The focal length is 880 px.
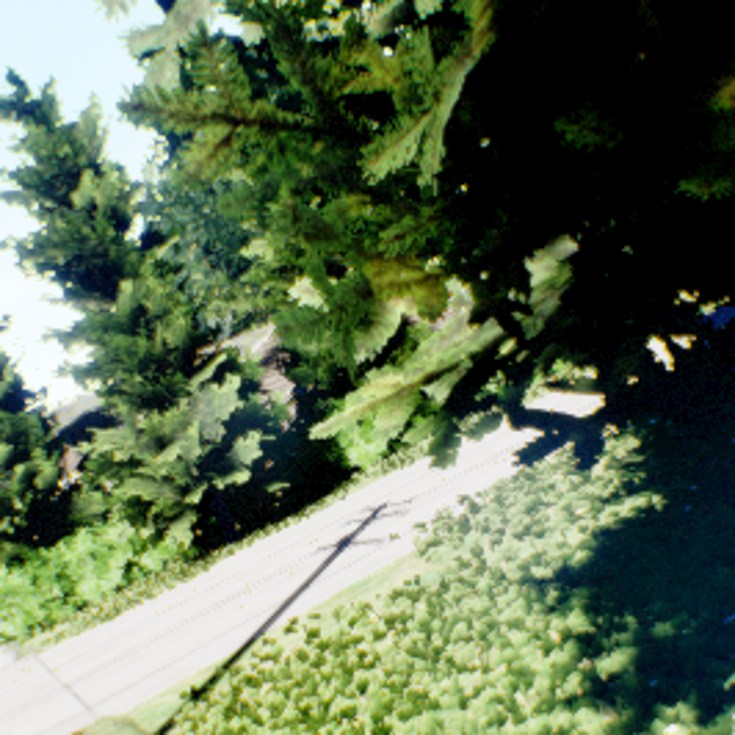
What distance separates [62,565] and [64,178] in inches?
379

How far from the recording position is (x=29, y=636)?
860 inches

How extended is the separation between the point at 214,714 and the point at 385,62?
5440mm

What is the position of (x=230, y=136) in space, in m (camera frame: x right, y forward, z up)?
(-0.26, 1.73, 0.43)

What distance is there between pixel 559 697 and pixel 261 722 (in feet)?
8.32

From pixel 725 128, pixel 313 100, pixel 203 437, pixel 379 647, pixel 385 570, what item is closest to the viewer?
pixel 725 128

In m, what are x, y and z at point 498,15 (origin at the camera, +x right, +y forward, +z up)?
(0.23, 1.65, 0.61)

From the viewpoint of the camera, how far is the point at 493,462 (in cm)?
1381

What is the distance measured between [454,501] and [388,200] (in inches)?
394

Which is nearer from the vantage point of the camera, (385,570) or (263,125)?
(263,125)

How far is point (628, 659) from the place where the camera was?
3.91 metres

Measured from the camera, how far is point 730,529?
5.06 m

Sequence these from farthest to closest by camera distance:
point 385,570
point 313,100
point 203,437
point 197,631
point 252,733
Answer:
point 203,437 > point 197,631 > point 385,570 > point 252,733 > point 313,100

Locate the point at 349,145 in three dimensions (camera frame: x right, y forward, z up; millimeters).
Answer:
(-35, 1782, 422)

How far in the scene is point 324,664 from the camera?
6.14 meters

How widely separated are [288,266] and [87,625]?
13876 mm

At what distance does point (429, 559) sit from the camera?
8363 mm

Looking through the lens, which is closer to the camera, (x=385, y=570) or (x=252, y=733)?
(x=252, y=733)

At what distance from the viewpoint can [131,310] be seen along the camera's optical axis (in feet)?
68.3

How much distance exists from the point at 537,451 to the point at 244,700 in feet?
13.9

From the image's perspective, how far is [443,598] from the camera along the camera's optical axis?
6348 mm

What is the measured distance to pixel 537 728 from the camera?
11.9 ft

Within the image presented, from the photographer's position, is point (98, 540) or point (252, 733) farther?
point (98, 540)
